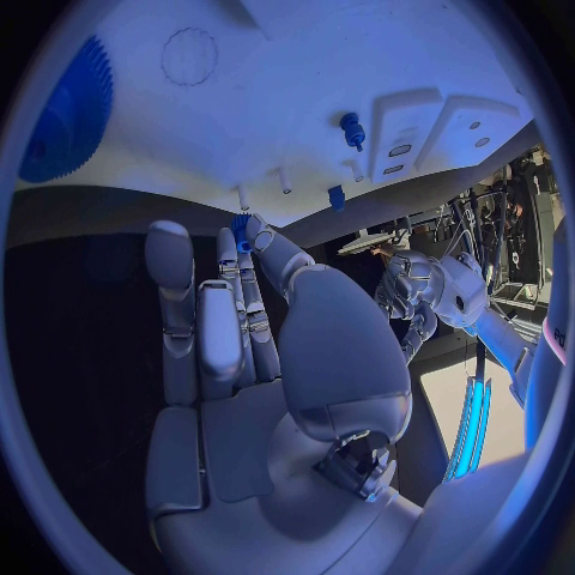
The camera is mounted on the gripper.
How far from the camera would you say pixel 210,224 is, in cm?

I'd say 20.6 centimetres.

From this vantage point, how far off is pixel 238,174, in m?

Close to 0.120 metres.

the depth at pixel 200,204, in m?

The camera is 0.153 metres from pixel 200,204.

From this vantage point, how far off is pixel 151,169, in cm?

I'd estimate 7.5 centimetres.

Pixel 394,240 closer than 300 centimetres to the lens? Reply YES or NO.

YES

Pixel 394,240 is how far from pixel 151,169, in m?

Roughly 1.673 metres in a straight line.

